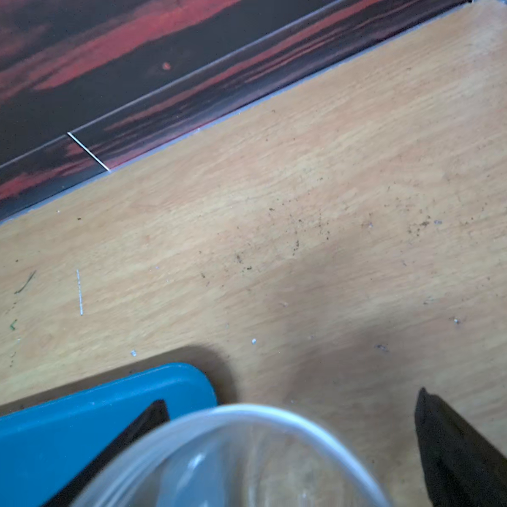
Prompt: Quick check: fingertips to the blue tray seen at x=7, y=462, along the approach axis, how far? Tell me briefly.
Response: Looks like 45 millimetres.

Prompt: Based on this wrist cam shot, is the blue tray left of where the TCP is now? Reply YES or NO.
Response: YES

